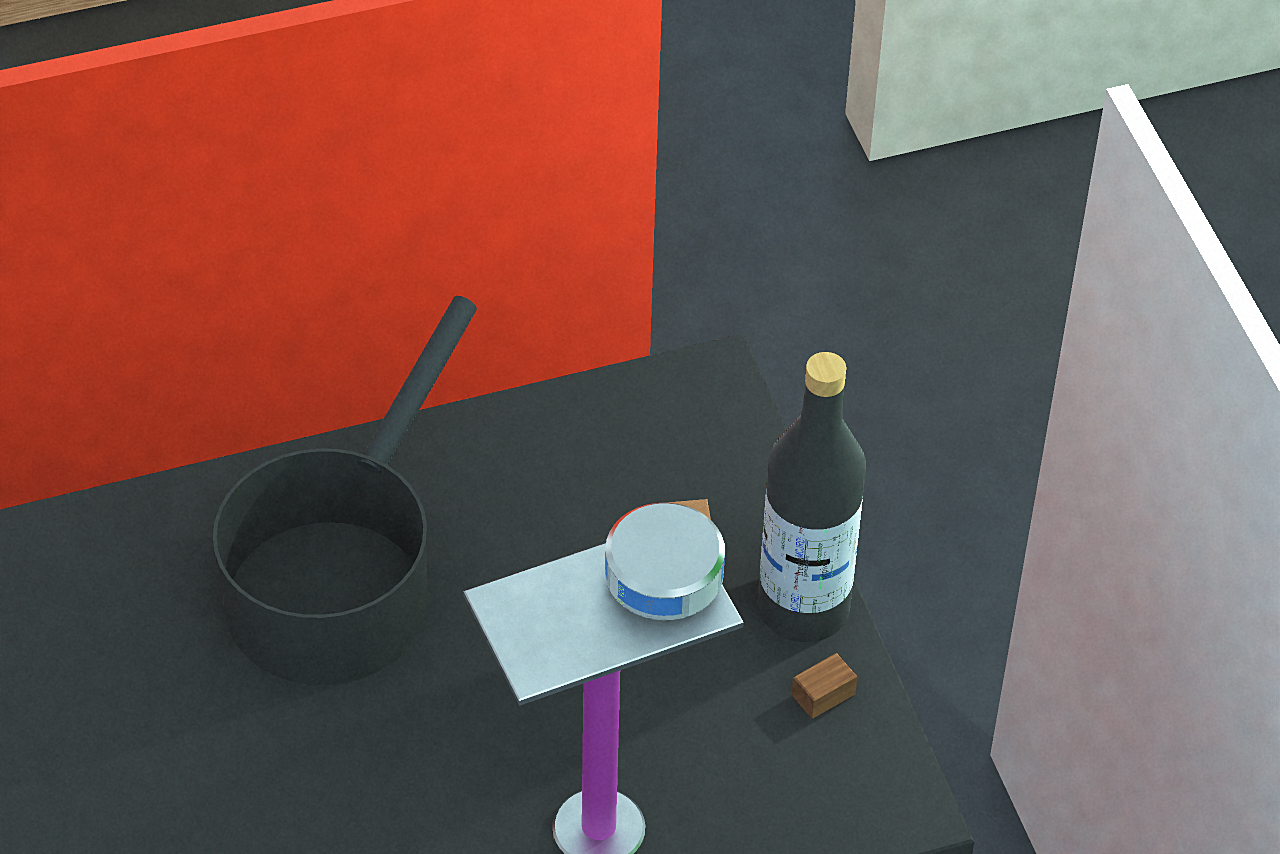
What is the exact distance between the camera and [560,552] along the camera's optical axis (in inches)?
113.38

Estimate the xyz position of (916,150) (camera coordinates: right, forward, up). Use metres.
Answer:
(0.342, 4.305, 0.342)

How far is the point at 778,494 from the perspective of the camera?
270.1 cm

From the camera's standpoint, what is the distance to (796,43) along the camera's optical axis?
4.42 m

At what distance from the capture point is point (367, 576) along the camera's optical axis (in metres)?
2.85

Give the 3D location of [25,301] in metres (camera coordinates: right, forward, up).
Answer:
(-0.550, 3.114, 0.112)

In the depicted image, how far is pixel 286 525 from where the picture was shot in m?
2.88

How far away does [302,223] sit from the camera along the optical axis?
3.15 meters

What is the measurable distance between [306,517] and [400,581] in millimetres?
99

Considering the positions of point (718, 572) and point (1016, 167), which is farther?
point (1016, 167)

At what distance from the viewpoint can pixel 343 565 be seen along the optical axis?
2862 millimetres

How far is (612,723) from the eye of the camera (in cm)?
257.6

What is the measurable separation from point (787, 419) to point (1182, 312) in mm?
1161

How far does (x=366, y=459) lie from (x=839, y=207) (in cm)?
153.1

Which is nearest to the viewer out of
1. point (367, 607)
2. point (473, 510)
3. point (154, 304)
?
point (367, 607)

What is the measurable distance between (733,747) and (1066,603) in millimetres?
711
